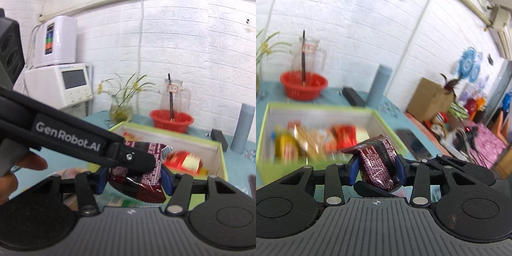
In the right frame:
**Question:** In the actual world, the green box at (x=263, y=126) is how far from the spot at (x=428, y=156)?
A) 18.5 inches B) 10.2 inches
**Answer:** A

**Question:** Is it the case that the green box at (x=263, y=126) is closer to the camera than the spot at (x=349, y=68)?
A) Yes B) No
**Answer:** A

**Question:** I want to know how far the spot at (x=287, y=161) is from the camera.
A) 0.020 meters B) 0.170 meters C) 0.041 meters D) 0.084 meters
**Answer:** B

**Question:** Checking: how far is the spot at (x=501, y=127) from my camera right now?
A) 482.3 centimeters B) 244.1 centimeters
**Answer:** B

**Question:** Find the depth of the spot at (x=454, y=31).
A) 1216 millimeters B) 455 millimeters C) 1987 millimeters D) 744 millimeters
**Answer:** D

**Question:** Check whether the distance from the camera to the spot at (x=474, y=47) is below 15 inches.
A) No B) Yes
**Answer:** A

